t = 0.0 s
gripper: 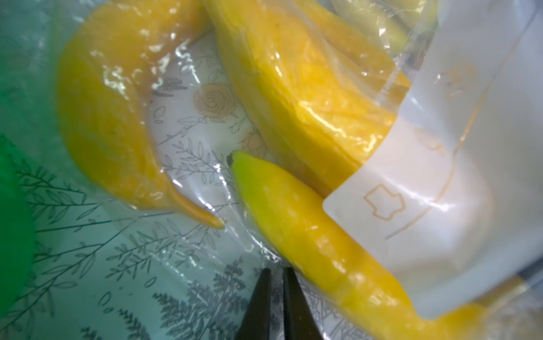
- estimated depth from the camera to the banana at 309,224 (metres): 0.084
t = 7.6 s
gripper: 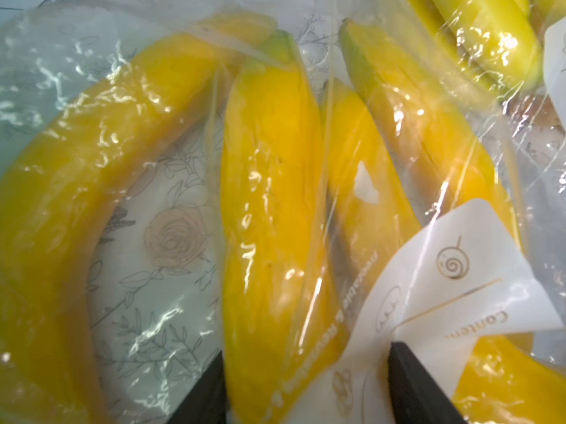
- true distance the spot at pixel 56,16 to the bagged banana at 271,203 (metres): 0.157
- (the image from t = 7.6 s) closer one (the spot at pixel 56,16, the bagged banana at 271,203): bagged banana at 271,203
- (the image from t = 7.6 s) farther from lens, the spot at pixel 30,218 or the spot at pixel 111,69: spot at pixel 111,69
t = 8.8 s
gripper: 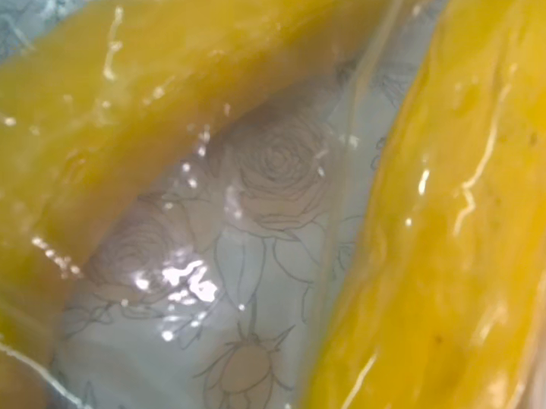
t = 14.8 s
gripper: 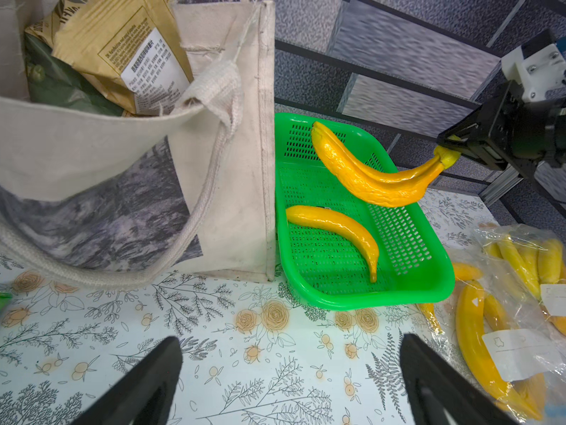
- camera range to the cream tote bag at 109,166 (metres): 0.126
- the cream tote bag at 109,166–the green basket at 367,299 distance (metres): 0.270
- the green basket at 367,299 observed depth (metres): 0.278
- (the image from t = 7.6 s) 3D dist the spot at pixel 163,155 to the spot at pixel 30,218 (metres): 0.056
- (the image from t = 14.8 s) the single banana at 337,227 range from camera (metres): 0.430
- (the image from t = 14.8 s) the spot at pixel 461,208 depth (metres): 0.633
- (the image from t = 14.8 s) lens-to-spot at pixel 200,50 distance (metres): 0.202
